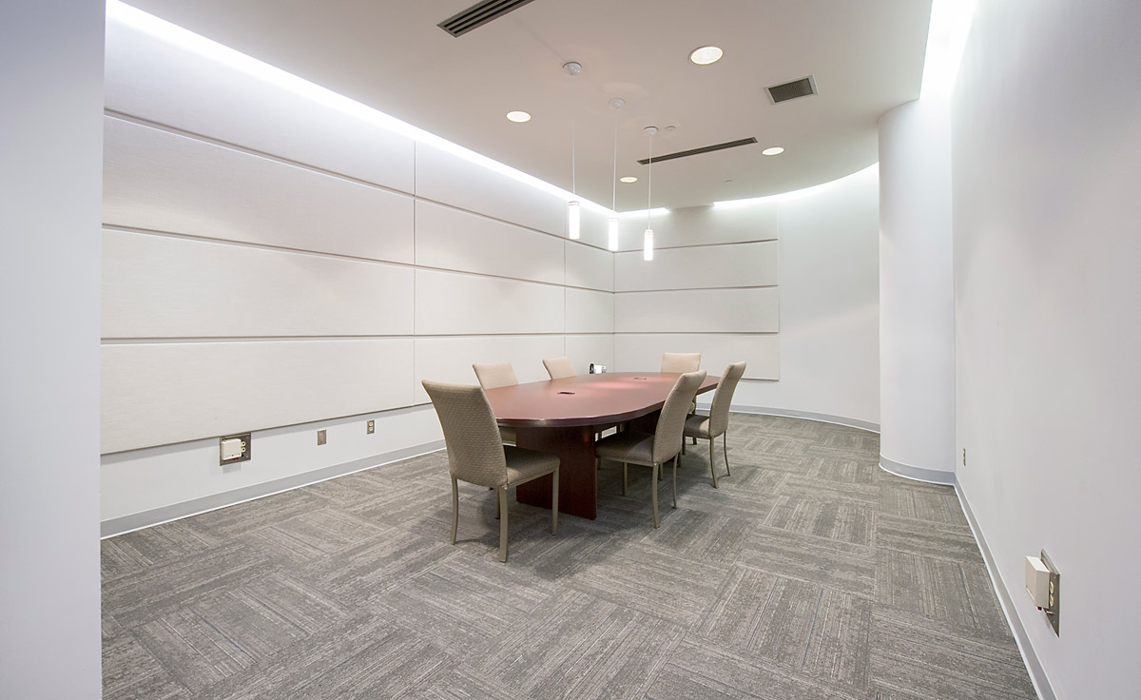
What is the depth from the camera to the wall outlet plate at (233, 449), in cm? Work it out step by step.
Edges: (235, 434), (235, 463)
Physical span across the line of sight: about 19.9 cm
Span in the image = 463 - 434 = 29 px
Focal length: about 490 px
Distance = focal length * physical span / span in the image = 490 * 19.9 / 29 = 336.2 cm
